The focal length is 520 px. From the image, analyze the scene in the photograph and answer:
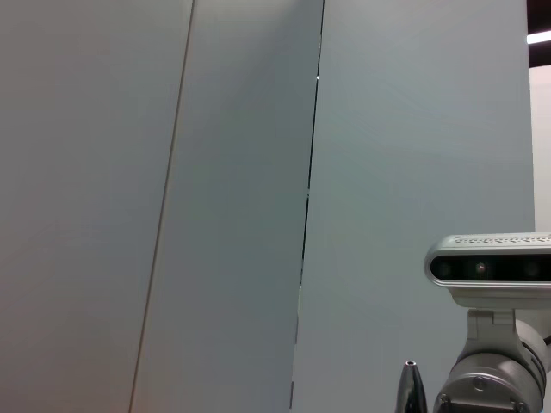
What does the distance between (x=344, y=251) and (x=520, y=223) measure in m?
0.30

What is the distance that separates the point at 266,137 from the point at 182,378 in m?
0.41

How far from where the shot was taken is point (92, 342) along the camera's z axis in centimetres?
52.9

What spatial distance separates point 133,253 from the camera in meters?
0.58

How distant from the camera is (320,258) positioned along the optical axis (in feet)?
3.19

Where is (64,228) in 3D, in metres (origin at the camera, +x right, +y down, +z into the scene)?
(-0.196, 0.019, 0.504)

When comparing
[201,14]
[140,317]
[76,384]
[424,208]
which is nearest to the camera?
[76,384]

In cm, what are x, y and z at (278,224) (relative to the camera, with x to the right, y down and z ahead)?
(1.5, 2.8, 89.4)

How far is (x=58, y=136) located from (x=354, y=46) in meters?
0.73

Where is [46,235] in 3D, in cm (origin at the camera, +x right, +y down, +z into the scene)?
(-20.5, 2.5, 48.8)

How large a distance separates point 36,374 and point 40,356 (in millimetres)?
16

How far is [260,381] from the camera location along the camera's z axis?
0.83 meters

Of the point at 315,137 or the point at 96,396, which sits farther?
the point at 315,137

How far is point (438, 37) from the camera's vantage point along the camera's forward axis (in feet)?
3.36

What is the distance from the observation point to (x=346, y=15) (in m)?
1.09

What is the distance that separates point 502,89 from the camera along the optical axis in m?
0.96

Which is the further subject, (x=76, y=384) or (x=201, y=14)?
(x=201, y=14)

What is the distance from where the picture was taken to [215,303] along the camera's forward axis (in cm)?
72.3

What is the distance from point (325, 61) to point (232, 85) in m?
0.36

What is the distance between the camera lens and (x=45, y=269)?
0.48m

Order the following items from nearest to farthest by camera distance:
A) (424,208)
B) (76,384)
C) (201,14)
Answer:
(76,384) < (201,14) < (424,208)

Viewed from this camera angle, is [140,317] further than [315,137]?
No

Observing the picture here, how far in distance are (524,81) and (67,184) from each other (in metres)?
0.82
